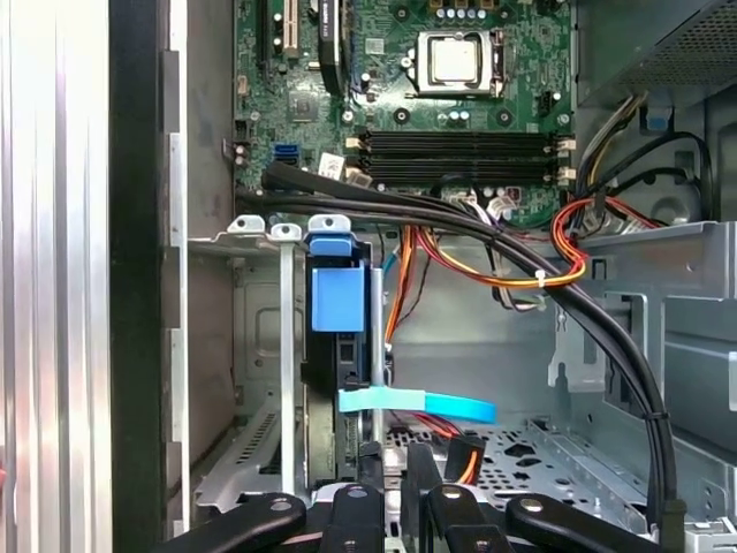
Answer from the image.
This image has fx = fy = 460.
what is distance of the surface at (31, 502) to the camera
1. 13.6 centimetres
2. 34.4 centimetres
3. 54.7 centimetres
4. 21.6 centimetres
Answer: 2.
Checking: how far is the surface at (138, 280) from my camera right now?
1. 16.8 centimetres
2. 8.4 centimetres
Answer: 1.
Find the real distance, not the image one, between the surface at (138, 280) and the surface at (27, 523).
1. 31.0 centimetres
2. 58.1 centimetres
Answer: 1.
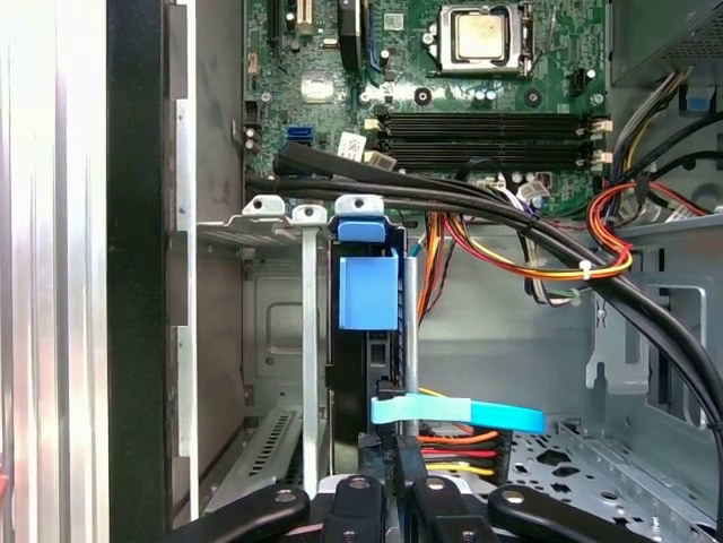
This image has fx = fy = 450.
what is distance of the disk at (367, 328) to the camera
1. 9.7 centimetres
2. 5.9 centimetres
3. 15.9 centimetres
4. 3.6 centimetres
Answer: 3.
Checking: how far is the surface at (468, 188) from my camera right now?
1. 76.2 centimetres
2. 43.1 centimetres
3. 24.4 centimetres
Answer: 3.
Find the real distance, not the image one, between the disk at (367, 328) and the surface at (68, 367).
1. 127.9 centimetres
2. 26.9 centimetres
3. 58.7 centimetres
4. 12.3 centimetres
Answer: 2.
